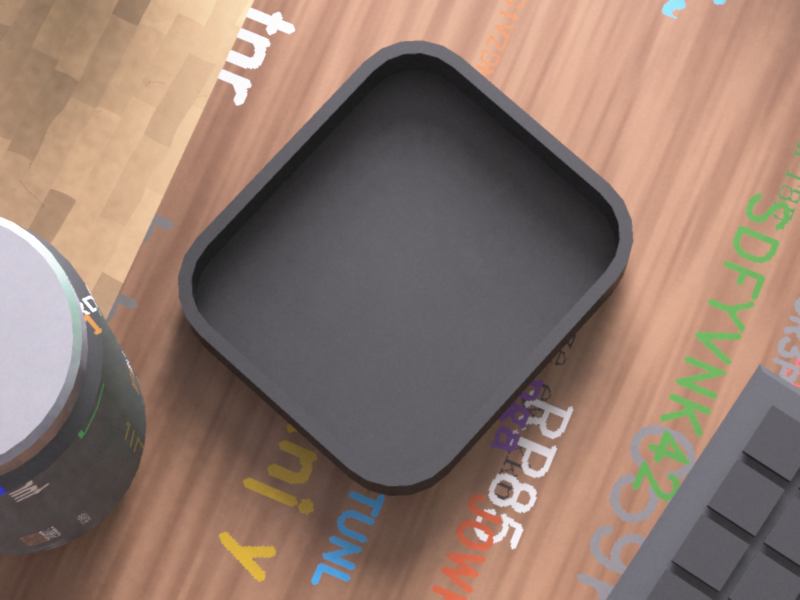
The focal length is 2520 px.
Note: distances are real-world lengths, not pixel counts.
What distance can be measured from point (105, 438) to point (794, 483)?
0.657 feet

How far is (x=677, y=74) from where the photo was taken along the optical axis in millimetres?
768

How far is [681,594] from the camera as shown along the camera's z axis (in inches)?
28.18

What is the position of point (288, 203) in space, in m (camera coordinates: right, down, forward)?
(-0.033, -0.029, 0.757)

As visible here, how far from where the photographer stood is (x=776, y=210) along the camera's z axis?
29.85 inches

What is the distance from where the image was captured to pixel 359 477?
726 millimetres

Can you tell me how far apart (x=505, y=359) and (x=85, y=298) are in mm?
154

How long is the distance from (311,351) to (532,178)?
85 mm

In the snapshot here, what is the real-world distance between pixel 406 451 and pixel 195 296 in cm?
7.8

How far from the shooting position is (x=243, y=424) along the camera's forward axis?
745mm

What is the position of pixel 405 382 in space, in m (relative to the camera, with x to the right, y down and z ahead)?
(0.002, 0.024, 0.744)

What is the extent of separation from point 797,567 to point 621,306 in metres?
0.094

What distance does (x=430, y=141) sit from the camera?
761mm

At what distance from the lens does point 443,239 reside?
0.754m

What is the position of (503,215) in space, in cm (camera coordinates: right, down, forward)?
(3.1, -2.5, 75.5)

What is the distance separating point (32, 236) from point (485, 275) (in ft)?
0.559

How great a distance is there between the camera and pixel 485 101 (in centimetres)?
75.3

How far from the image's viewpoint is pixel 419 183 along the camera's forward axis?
75.8 centimetres
